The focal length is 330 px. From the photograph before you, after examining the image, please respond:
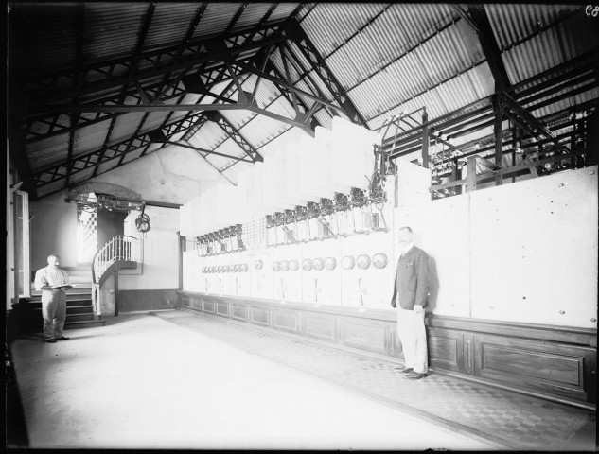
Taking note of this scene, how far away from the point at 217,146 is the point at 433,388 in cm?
1521

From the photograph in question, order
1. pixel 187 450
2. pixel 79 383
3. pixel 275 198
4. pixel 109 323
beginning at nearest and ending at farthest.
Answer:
1. pixel 187 450
2. pixel 79 383
3. pixel 275 198
4. pixel 109 323

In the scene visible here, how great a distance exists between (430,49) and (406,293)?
23.9 feet

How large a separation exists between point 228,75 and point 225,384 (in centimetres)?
1050

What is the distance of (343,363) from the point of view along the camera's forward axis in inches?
194

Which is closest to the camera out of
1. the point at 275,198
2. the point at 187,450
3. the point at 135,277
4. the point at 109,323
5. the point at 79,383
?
the point at 187,450

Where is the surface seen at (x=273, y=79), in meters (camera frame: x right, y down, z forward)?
(-0.79, -4.58, 10.38)

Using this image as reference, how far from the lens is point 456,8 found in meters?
7.39

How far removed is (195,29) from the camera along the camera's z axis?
772 cm

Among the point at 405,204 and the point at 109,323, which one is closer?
the point at 405,204

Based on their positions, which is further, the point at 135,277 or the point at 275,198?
the point at 135,277

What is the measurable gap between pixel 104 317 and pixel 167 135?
25.1ft

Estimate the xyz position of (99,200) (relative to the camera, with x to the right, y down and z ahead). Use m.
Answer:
(-8.32, -1.12, 13.91)

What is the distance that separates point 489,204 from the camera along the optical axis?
13.2 feet

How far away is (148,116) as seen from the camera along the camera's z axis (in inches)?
465

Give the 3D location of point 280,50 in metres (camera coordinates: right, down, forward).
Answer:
(-0.63, -5.87, 11.09)

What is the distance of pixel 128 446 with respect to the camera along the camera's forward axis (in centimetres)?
284

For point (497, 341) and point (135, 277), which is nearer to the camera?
point (497, 341)

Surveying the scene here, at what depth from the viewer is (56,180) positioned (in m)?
12.1

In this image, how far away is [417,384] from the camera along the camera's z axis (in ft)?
13.2

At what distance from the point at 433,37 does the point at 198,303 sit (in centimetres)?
1044

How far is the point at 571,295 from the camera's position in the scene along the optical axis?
3363 millimetres

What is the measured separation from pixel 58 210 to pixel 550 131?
16.3 m
